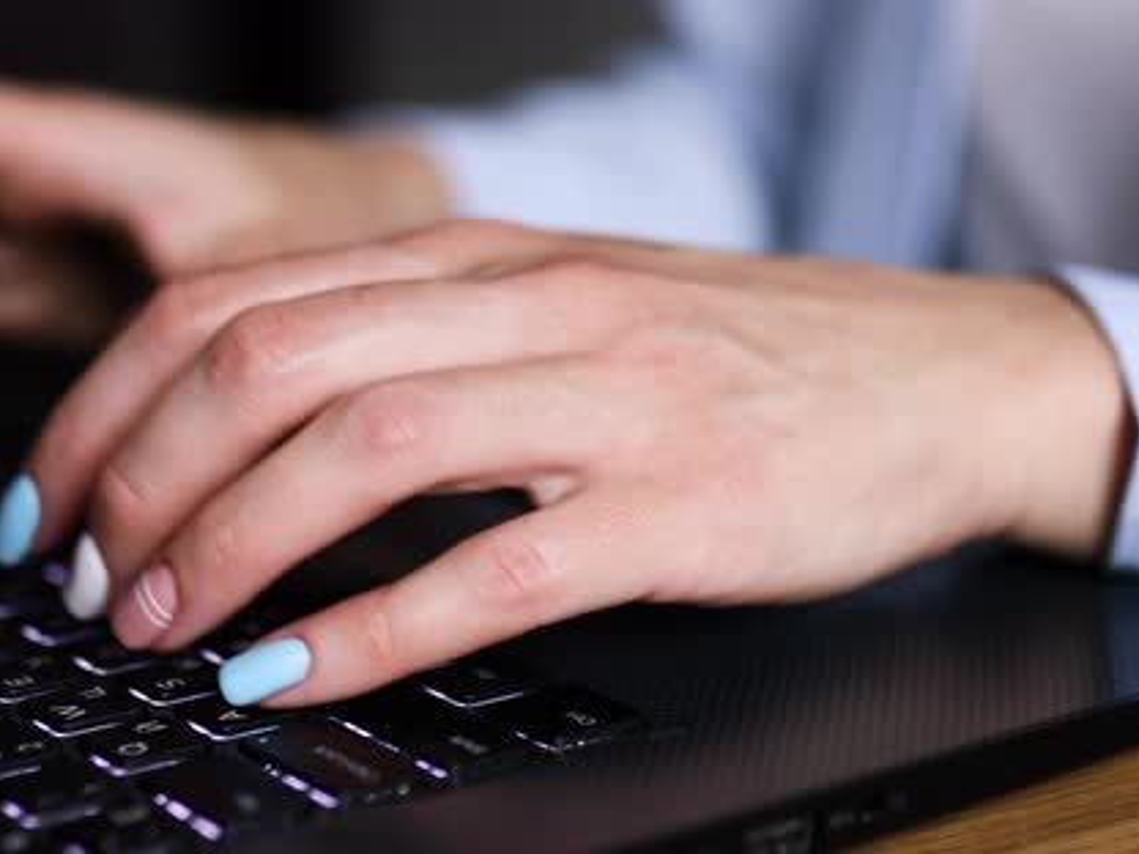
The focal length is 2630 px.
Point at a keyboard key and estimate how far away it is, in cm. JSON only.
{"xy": [436, 734], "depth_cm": 38.3}
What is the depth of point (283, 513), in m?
0.411
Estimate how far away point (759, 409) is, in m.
0.439
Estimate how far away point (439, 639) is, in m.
0.403
